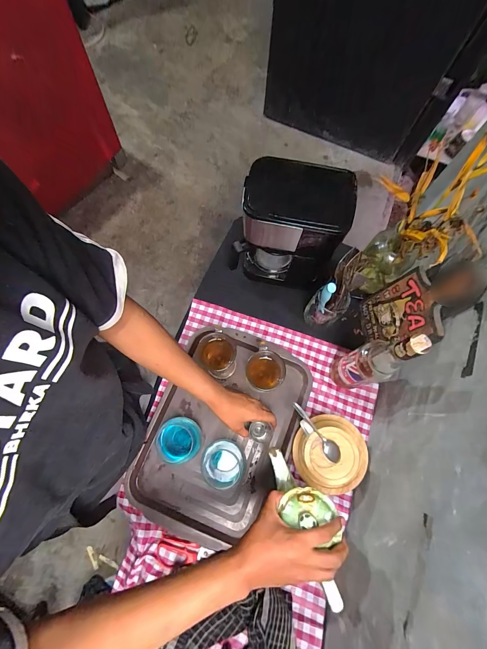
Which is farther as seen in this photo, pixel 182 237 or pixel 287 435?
pixel 182 237

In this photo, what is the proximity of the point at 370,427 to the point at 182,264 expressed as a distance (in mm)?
1282

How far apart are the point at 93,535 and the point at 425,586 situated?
134.7 cm

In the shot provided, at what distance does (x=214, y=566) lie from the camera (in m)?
0.353

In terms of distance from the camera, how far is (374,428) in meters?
0.624

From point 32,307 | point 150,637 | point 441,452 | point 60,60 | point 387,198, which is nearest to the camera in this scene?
point 32,307

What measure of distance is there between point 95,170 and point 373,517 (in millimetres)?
2013

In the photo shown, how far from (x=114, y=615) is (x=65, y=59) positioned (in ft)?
5.676

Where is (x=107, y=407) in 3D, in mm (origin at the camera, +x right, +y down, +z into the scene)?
(-181, 111, 373)

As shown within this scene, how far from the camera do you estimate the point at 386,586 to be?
0.413 metres

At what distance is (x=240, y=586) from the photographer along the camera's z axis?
350 millimetres

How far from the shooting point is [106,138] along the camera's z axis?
1.513m

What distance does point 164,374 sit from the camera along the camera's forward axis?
477 mm

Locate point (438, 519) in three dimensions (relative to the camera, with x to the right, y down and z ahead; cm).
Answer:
(26.1, 26.1, 37.1)

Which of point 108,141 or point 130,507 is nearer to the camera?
point 130,507

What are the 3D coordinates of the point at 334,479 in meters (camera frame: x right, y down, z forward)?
(0.167, 0.286, 0.512)

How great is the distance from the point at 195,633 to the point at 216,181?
73.48 inches

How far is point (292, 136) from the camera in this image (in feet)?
6.379

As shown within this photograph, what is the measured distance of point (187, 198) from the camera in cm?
169.7

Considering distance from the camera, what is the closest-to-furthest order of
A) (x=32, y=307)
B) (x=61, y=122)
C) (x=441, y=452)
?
1. (x=32, y=307)
2. (x=441, y=452)
3. (x=61, y=122)

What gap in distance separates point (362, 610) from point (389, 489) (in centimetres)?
18.8

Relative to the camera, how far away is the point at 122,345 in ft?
1.400

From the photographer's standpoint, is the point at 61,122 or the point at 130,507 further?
the point at 61,122
